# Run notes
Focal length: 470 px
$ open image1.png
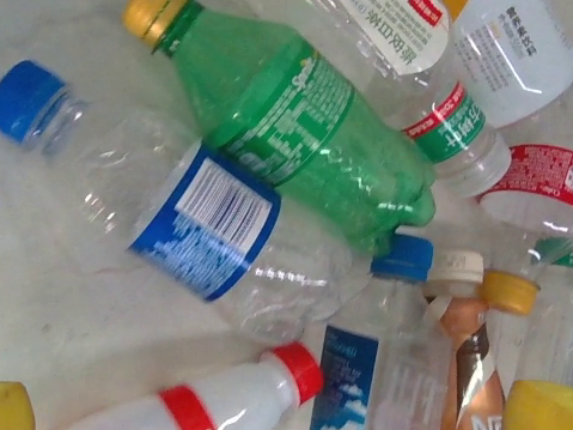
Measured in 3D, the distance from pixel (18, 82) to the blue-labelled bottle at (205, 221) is 8.4cm.
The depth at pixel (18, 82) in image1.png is 16.7cm.
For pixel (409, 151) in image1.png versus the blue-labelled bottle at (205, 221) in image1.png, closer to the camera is the blue-labelled bottle at (205, 221) in image1.png.
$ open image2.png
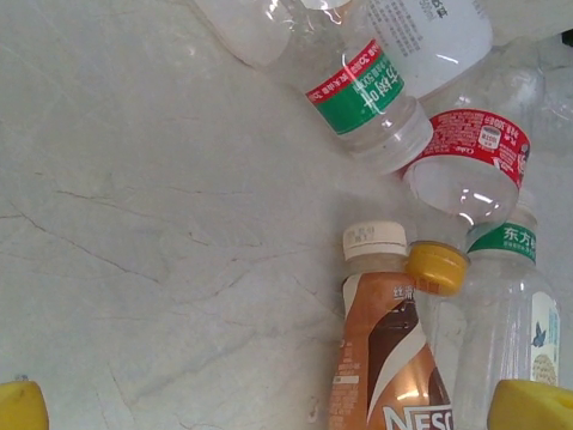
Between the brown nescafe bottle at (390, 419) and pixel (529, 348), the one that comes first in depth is the brown nescafe bottle at (390, 419).
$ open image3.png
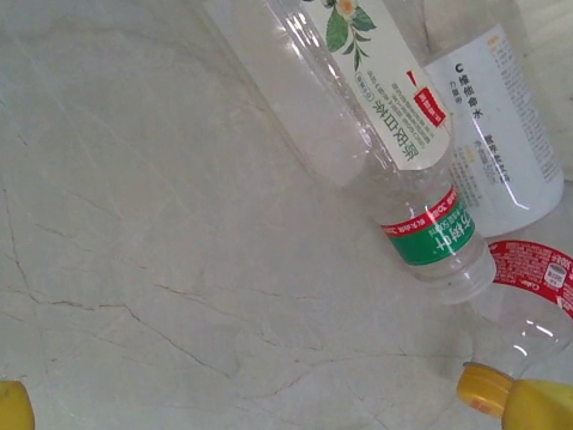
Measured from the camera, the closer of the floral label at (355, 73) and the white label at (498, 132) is the floral label.
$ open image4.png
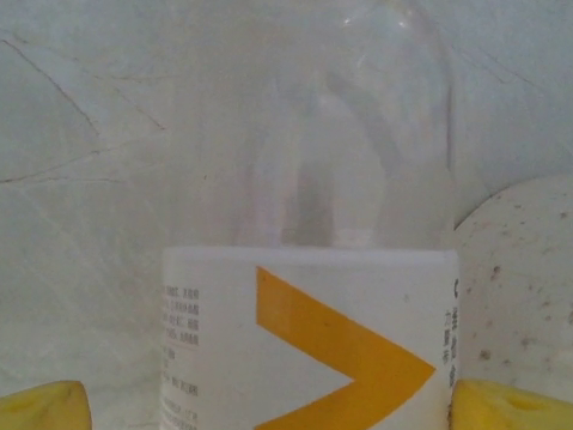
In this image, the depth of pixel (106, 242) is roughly 11.8cm.
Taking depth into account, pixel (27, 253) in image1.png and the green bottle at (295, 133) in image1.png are 12.4cm apart.
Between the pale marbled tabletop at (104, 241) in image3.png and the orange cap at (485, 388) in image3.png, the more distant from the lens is the orange cap.
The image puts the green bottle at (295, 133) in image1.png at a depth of 19.1cm.
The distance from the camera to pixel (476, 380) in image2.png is 24.4cm.
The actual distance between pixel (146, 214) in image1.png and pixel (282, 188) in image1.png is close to 6.4cm.
